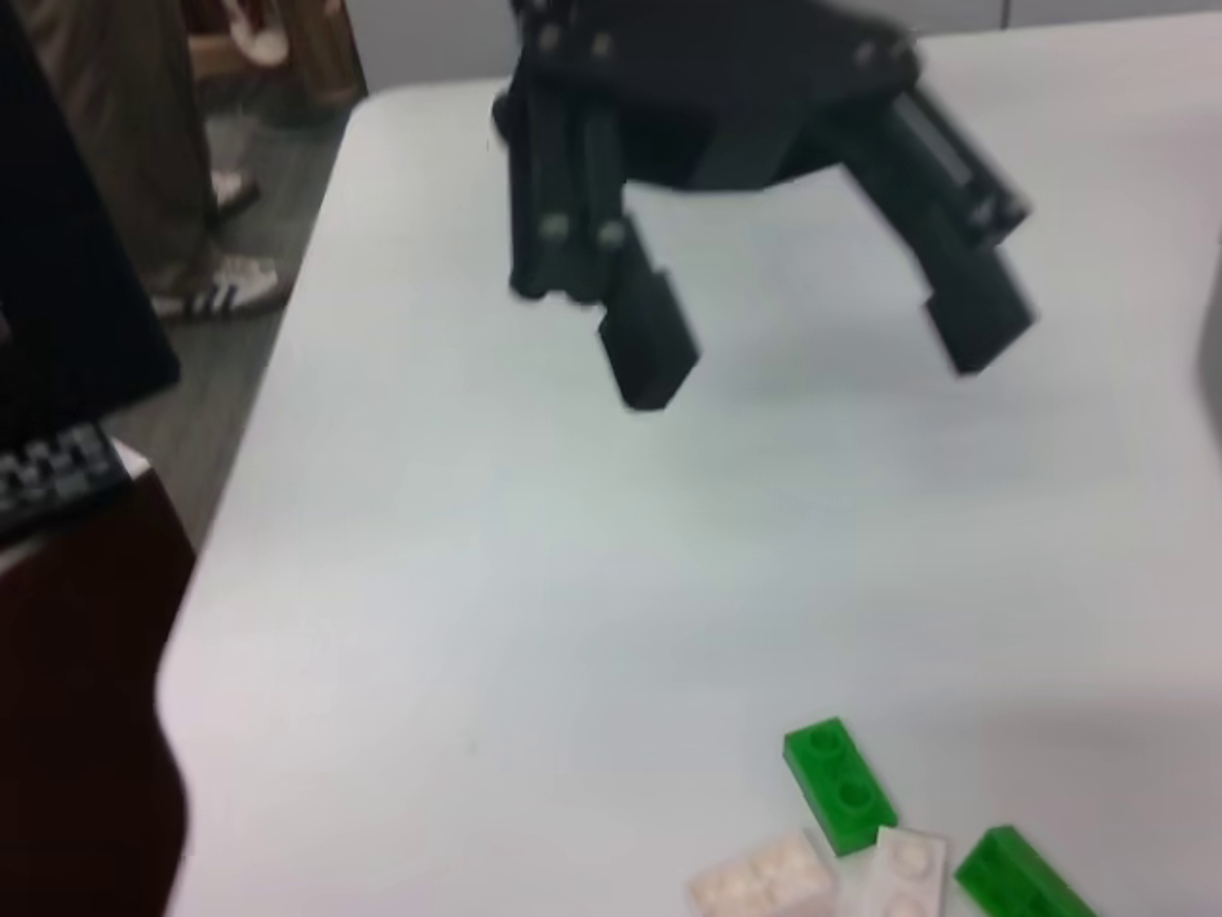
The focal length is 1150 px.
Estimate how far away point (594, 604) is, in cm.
33.8
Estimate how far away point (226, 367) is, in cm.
161.4
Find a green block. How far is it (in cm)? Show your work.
Location: (842, 791)
Edges: (808, 728), (872, 845)
Span in the image = √((872 - 808)² + (845 - 728)²) = 133 px
Actual span ≈ 3.2 cm
Distance = focal length · actual span / span in the image = 1150 · 3.2 / 133 = 27.7 cm
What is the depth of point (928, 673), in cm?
31.2
